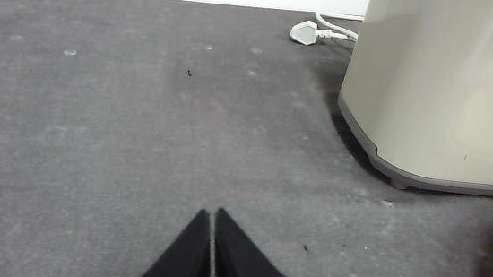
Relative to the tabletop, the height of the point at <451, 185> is 0.8 inches.
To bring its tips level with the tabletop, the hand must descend 4.8 inches.
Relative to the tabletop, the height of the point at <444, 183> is 0.8 inches.
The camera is 8.4 inches above the tabletop.
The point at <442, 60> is 4.5 inches above the tabletop.
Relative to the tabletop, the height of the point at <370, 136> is 1.3 inches.
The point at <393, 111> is 2.5 inches above the tabletop.
